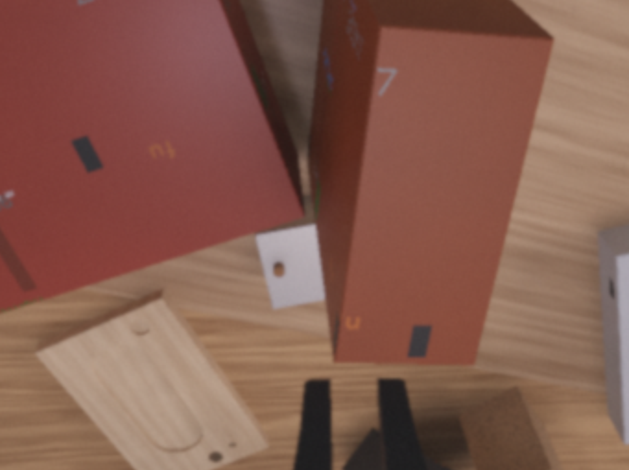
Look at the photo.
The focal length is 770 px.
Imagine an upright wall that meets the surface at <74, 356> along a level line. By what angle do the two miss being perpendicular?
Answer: 0°
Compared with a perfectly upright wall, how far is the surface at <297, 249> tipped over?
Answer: 90°
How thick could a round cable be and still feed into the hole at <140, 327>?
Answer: 1.3 cm
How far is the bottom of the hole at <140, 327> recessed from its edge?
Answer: 0.3 cm
